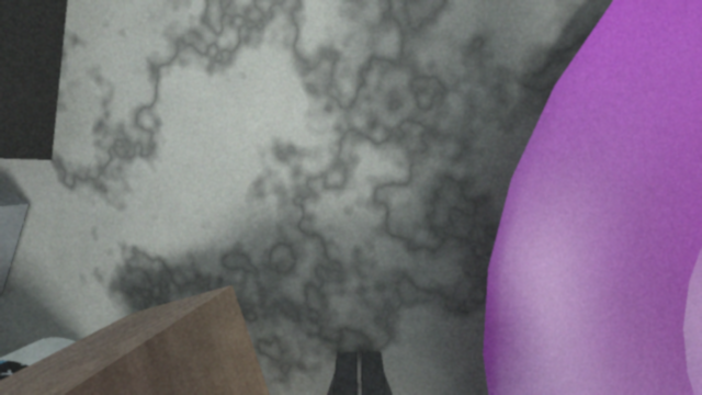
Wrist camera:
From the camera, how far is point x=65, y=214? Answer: 113 millimetres
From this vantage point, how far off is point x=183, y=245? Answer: 104 millimetres
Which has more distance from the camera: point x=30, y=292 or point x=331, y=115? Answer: Point x=30, y=292
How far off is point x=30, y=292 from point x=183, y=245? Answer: 78 millimetres
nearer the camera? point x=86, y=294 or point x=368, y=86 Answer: Point x=368, y=86
